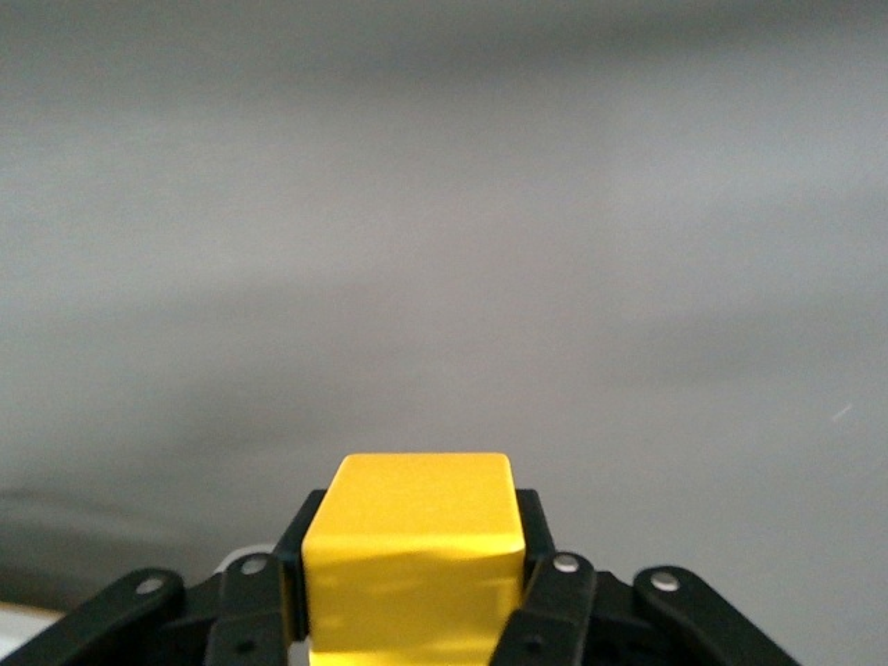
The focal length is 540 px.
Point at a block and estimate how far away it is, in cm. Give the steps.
Location: (414, 541)
Endpoints: (304, 559), (522, 559)
Size in the image = 522 − 304 = 218 px
True size ≈ 4.6 cm
Depth = focal length × true size ÷ size in the image = 540 × 4.6 ÷ 218 = 11.4 cm
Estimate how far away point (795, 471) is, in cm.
49.3
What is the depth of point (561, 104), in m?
0.390
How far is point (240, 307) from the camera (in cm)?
43.1
